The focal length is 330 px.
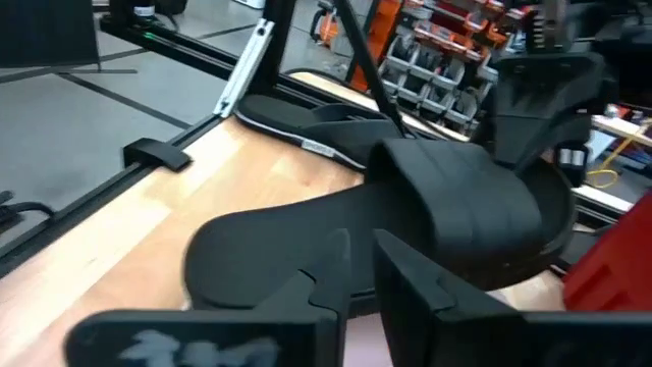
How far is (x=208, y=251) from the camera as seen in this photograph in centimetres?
18.5

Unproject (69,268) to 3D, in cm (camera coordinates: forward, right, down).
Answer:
(21.0, -16.4, 5.2)

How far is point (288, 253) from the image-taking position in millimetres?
182

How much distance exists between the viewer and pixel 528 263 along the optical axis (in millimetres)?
180

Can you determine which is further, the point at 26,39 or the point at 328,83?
the point at 26,39

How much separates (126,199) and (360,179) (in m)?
0.246

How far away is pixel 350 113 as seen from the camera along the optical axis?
46.6 cm

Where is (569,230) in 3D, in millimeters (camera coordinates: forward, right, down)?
(195, 143, 26)

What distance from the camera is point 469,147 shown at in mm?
212

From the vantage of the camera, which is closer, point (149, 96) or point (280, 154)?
point (280, 154)

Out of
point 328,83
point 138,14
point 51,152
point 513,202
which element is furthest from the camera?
point 51,152

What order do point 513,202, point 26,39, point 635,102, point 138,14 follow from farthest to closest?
1. point 26,39
2. point 138,14
3. point 635,102
4. point 513,202

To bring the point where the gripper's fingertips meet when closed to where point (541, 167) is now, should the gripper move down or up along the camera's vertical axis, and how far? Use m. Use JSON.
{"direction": "up", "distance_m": 0.031}

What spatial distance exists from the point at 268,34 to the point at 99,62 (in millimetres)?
2236

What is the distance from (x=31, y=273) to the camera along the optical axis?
0.201 m

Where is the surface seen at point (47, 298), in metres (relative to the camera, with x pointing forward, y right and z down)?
(0.193, -0.163, 0.065)

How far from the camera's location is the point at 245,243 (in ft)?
0.617

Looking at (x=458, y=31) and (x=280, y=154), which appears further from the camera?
(x=458, y=31)

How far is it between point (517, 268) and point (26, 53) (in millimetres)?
2468

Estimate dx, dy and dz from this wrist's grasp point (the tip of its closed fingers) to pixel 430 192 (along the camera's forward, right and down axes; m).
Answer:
(0.065, 0.044, -0.016)

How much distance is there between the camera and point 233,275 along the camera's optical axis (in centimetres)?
17.2

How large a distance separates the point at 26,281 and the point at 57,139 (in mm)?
1666

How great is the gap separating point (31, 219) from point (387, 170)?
25.0 cm

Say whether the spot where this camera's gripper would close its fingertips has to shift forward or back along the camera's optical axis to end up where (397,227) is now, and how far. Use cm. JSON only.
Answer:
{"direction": "forward", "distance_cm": 7.8}

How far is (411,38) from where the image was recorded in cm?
193.1

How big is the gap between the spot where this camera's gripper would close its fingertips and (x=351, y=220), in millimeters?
88

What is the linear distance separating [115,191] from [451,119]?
206.2 centimetres
